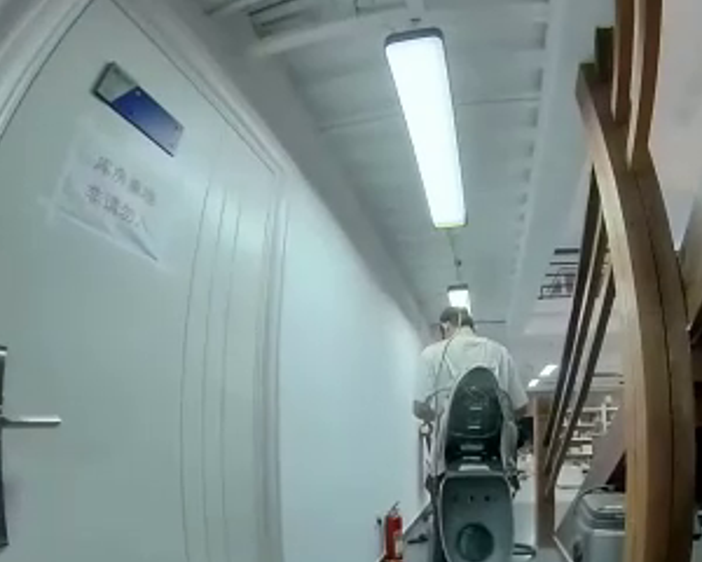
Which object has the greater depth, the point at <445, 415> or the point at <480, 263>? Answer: point at <480, 263>
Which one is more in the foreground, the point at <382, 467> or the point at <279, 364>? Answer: point at <279, 364>
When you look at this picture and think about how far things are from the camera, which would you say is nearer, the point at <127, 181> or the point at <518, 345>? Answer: point at <127, 181>
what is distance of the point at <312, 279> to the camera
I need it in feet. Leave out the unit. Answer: 6.3
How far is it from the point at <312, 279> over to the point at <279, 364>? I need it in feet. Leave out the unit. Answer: 1.9
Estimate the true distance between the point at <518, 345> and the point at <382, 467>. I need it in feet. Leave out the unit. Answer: 10.4
